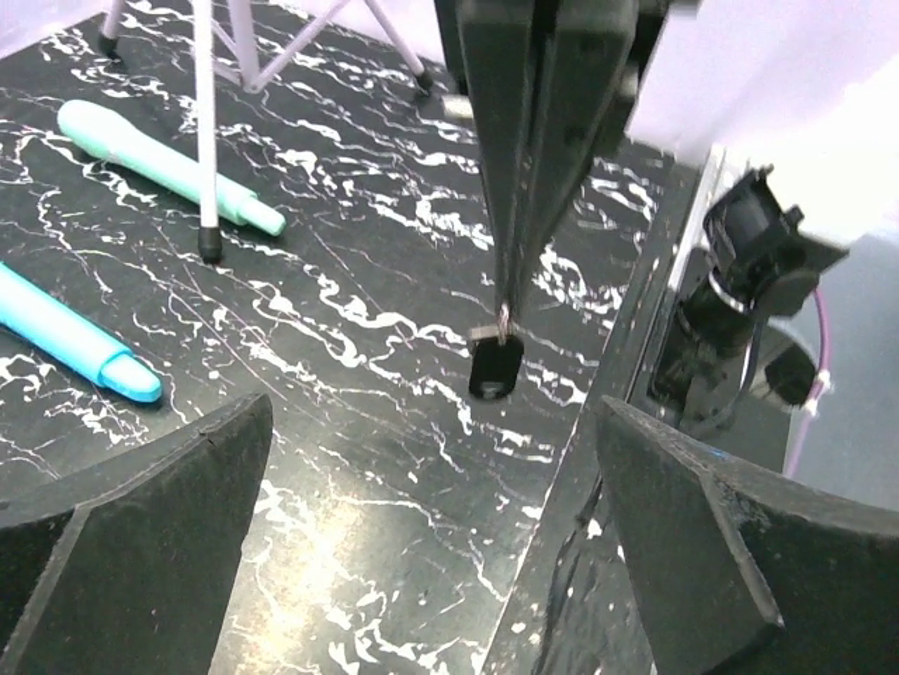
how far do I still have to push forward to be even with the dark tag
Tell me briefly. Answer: The dark tag: 70 millimetres.
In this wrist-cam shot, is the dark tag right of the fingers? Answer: yes
